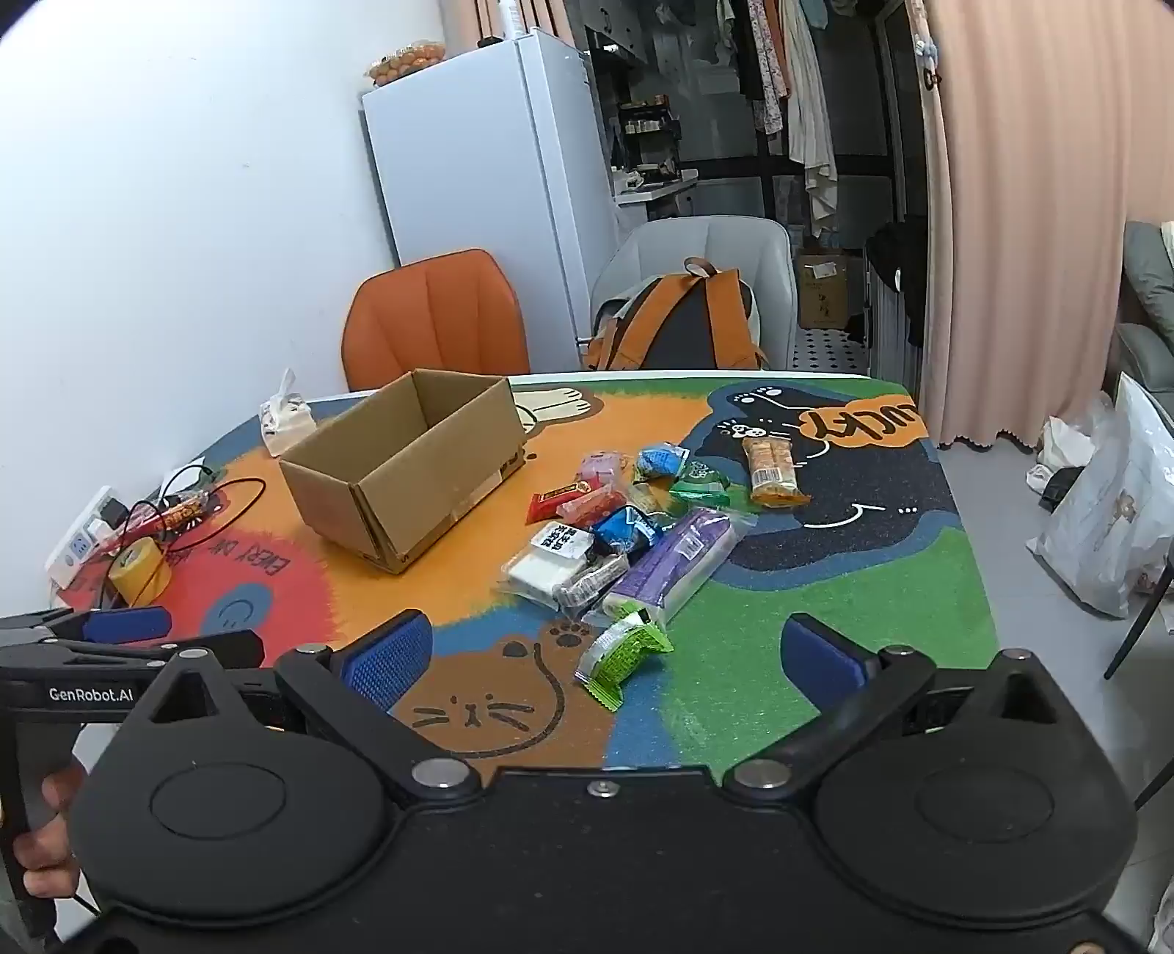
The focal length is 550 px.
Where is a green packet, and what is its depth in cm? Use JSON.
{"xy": [621, 647], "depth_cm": 32.4}
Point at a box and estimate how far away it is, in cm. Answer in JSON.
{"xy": [401, 465], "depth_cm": 44.3}
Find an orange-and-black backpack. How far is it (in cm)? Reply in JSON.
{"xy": [695, 319], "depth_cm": 98.6}
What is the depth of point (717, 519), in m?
0.42
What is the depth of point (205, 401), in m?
0.90
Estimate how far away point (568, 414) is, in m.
0.69
